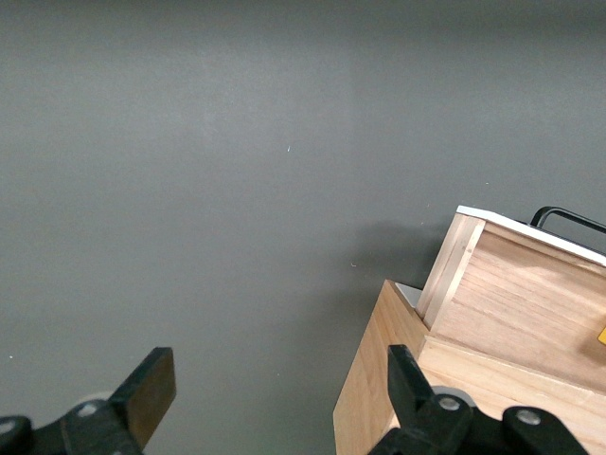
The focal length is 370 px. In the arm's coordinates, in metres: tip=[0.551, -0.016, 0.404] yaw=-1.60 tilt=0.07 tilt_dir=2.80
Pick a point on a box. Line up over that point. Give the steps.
Box: at (379, 379)
Where the gripper would land: (304, 231)
Offset right in the image ≈ 0.096 m
Offset up in the image ≈ -0.176 m
Image right, in the arm's axes = (cos(yaw), sin(yaw)) = (cos(-1.60), sin(-1.60)) = (-0.029, -1.000)
Image up, in the arm's axes = (-sin(yaw), cos(yaw)) = (1.000, -0.029)
Move = offset right · image right + offset up · image up = 0.096 · (-0.029, -1.000) + (-0.176) · (1.000, -0.029) = (-0.179, -0.091) m
Target = tip + move = (0.551, -0.016) + (-0.179, -0.091) = (0.372, -0.107) m
Distance to move = √((-0.179)² + (-0.091)²) = 0.201 m
Already lined up (within 0.02 m)? 0.201 ≥ 0.02, so no
